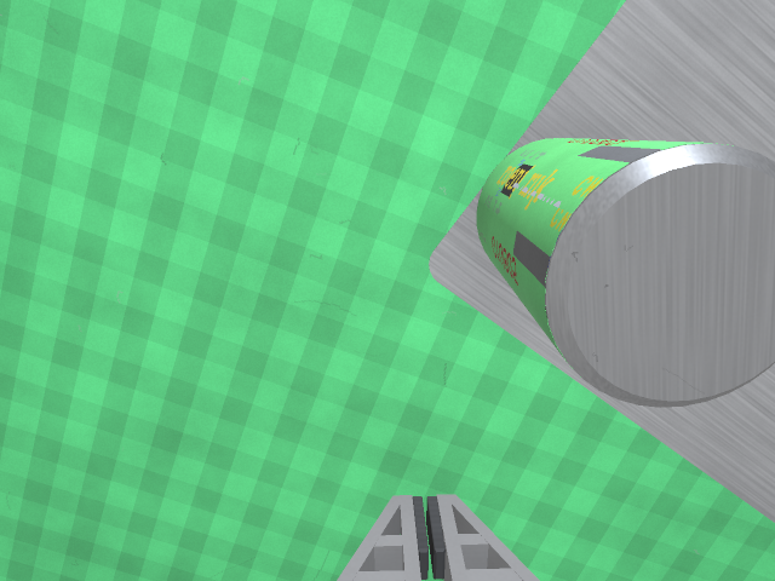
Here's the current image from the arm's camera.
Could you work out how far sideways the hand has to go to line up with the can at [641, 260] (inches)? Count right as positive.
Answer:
2.0
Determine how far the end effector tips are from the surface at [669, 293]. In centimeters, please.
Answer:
7.6
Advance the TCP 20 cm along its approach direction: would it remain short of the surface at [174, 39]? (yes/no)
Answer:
no
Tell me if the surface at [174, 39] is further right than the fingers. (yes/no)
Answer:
no
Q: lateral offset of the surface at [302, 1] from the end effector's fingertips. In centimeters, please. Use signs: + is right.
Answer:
-4.1
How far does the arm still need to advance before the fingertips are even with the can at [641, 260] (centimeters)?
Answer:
1.7
